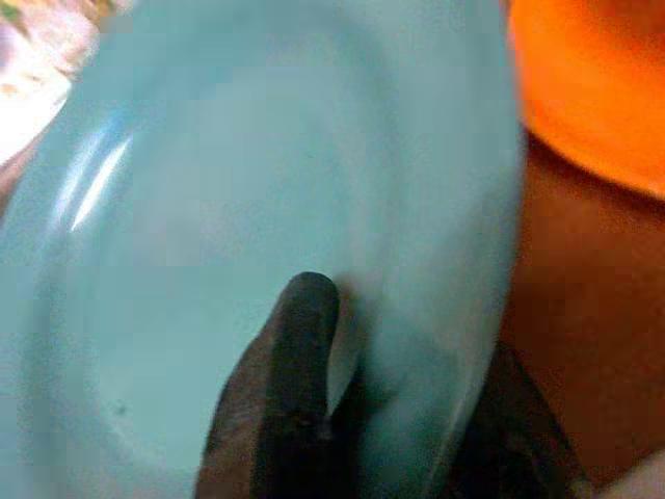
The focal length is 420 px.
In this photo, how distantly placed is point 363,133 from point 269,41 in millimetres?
59

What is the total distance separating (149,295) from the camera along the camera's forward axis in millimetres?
158

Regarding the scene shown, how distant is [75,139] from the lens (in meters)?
0.198

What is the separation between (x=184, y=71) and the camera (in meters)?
0.175

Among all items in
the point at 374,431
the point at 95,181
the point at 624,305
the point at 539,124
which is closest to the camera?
the point at 374,431

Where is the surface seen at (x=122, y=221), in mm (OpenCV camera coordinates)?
(-94, -11, 187)

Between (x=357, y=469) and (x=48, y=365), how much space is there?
15.9 centimetres

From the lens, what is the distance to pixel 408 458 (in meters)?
0.062

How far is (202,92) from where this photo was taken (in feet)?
0.548

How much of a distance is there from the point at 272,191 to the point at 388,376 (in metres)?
0.074

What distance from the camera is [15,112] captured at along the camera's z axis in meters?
0.476

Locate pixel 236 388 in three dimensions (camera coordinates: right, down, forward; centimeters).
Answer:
(-1.5, 2.3, 6.6)

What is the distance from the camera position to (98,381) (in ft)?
0.527

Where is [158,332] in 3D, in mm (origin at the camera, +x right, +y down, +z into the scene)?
(-61, 30, 147)

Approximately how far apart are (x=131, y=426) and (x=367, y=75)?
0.135m

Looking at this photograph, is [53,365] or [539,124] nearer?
[539,124]

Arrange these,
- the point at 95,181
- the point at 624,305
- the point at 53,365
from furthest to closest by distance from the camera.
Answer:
the point at 95,181 > the point at 53,365 > the point at 624,305

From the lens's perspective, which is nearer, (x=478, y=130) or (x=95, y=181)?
(x=478, y=130)

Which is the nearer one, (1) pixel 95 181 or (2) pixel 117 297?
(2) pixel 117 297

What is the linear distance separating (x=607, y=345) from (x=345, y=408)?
0.238 feet

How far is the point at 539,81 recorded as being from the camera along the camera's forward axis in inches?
5.78

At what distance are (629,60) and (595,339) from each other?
0.098 m

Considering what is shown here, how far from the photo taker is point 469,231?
0.068m
